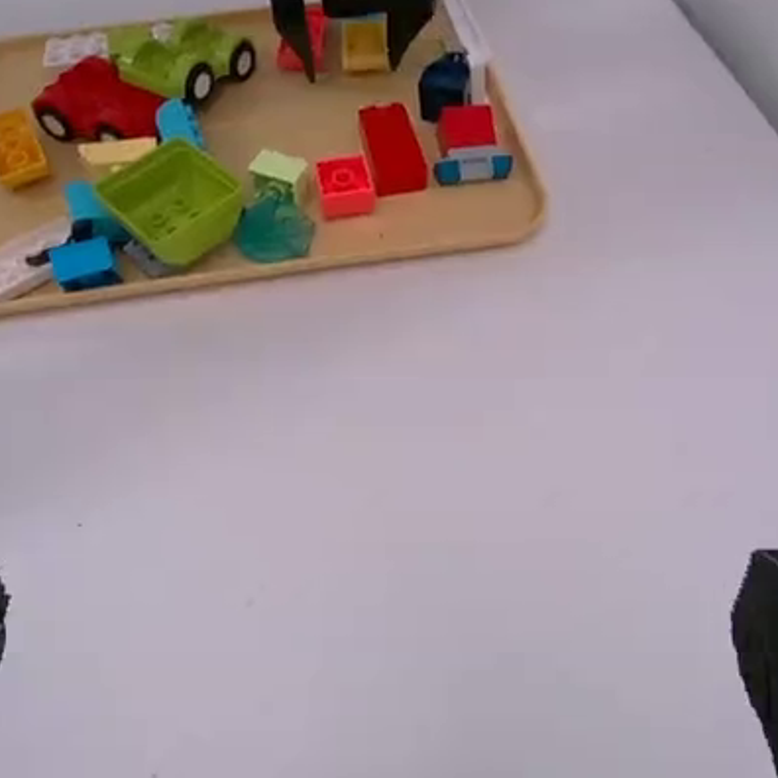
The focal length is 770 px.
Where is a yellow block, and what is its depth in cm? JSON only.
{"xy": [16, 154], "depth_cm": 48.7}
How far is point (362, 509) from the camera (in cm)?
36.9
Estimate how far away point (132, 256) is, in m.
0.453
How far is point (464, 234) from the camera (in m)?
0.472
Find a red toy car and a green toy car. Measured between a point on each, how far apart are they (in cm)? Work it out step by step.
Red toy car: at (85, 105), depth ≈ 50.7 cm
Green toy car: at (173, 59), depth ≈ 51.6 cm
Gap in the image plane ≈ 6.5 cm
Depth gap = 51.6 - 50.7 = 0.9 cm
Distance = sqrt(gap in the image plane^2 + depth gap^2) = sqrt(6.5^2 + 0.9^2) = 6.6 cm
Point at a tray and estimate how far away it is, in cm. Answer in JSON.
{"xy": [277, 111], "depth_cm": 54.3}
